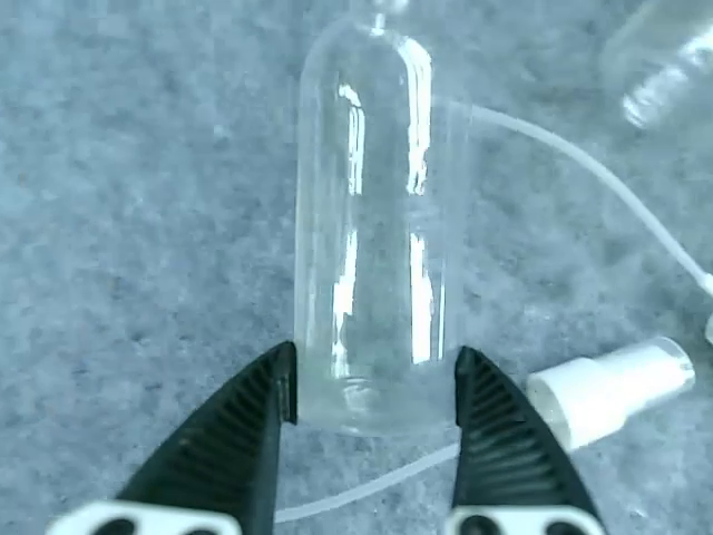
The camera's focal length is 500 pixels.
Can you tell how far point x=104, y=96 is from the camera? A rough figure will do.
approximately 148 mm
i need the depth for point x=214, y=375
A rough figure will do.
approximately 146 mm
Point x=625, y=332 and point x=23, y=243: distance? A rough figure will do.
approximately 179 mm
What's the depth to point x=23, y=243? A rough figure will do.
approximately 145 mm
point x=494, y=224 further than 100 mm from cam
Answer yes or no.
yes
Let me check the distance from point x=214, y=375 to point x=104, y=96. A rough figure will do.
approximately 88 mm
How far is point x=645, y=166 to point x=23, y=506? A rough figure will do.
approximately 209 mm
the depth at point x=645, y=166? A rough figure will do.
approximately 156 mm
